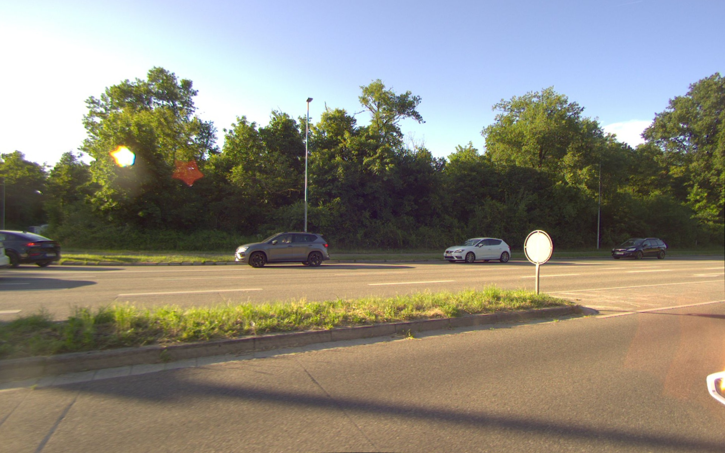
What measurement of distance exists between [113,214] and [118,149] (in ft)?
13.4

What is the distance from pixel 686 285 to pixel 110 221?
31783 millimetres

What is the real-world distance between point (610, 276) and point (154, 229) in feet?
83.7

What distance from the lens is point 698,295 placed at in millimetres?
9312

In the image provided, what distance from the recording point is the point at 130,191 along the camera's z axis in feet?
79.4

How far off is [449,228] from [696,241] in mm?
36215

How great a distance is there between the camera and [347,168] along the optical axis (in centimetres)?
3060

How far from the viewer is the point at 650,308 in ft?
24.6

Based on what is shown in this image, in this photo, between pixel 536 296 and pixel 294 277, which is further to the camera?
pixel 294 277

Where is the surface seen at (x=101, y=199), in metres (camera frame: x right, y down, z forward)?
(-18.41, -2.03, 25.92)

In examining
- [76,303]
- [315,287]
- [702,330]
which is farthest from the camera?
[315,287]

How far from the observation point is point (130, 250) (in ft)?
73.0

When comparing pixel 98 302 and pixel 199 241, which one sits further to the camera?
pixel 199 241

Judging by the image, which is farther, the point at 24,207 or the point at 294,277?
the point at 24,207

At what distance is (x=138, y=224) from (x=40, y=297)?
2046cm

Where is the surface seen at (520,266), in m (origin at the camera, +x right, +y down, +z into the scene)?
(7.20, 1.65, 17.28)

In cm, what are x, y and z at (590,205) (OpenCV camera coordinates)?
(2106, -216, 3476)

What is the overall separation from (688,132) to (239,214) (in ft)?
201

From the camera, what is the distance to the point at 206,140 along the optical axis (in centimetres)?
4454

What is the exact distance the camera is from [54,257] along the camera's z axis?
50.7ft

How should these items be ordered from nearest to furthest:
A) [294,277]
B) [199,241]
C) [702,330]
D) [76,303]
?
1. [702,330]
2. [76,303]
3. [294,277]
4. [199,241]

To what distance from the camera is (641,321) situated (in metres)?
6.52

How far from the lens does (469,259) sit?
21.2 meters
